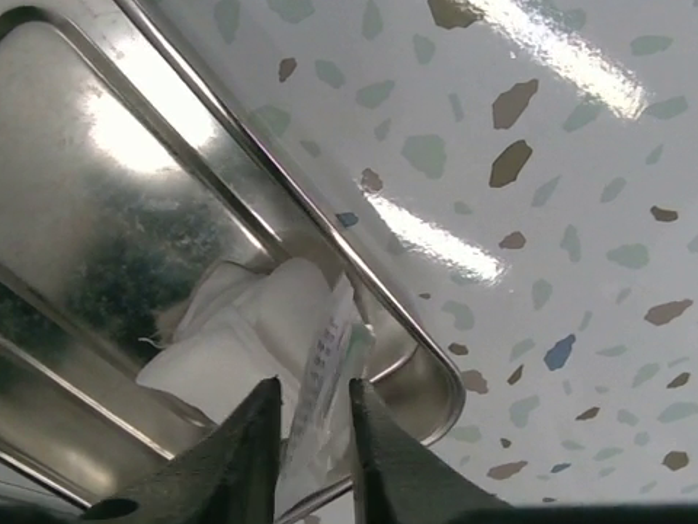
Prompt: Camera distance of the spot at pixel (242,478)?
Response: 9.0cm

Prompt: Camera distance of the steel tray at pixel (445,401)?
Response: 22.2cm

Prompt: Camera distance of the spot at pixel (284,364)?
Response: 22.9cm

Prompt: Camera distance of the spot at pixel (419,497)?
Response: 7.4cm

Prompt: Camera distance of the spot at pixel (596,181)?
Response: 22.7cm

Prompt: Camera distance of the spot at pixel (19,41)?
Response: 18.2cm

